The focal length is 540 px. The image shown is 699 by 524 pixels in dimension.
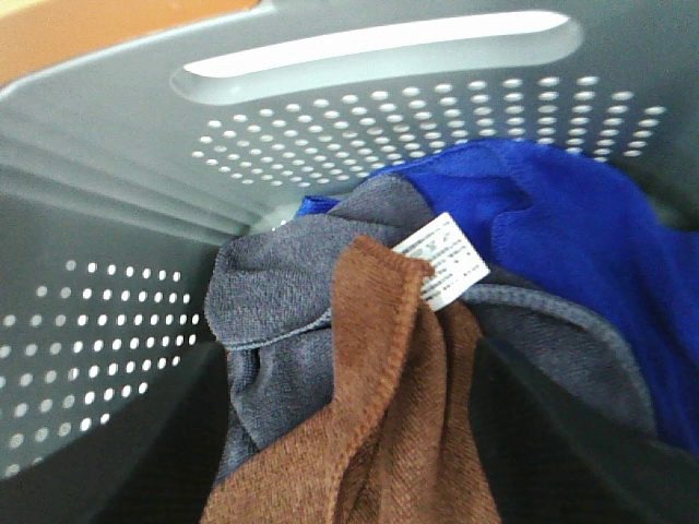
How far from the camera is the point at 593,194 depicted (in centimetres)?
20.8

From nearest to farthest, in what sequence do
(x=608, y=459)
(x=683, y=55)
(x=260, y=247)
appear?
(x=608, y=459) → (x=683, y=55) → (x=260, y=247)

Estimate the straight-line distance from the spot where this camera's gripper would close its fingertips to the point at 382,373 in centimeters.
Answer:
3.3

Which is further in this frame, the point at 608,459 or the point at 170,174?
the point at 170,174

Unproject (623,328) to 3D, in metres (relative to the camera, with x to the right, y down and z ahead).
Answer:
(0.095, 0.031, 0.187)

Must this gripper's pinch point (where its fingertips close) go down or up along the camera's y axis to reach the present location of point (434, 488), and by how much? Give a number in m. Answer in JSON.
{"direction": "down", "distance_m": 0.039}

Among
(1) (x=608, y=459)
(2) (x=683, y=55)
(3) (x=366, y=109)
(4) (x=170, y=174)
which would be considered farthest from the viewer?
(4) (x=170, y=174)

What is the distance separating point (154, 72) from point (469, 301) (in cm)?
12.7

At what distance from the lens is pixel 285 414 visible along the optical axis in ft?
0.646

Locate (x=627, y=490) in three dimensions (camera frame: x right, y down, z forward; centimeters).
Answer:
(3.4, 3.0, 6.5)

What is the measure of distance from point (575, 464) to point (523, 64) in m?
0.110

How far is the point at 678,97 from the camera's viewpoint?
6.14 inches

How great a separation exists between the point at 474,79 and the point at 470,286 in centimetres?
7.2

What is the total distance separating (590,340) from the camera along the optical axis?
7.13 inches

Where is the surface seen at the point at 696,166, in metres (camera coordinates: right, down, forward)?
(0.122, -0.025, 0.190)

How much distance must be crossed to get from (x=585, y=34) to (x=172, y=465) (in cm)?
12.9

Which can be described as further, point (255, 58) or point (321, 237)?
point (321, 237)

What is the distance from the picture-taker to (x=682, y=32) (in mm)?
126

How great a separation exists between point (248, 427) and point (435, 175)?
12.7cm

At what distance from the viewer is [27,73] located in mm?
147

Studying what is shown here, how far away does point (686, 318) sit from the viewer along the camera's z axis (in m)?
0.192

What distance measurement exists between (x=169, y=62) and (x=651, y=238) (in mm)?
178

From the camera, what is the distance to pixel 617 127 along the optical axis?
0.182 metres

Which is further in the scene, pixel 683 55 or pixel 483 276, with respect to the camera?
pixel 483 276

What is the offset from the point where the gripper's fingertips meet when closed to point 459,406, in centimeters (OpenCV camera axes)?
(3.4, 2.0, 4.6)

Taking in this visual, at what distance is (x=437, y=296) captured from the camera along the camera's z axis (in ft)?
0.597

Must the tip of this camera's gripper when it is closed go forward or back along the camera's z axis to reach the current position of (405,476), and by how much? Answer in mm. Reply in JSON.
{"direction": "forward", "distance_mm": 33}
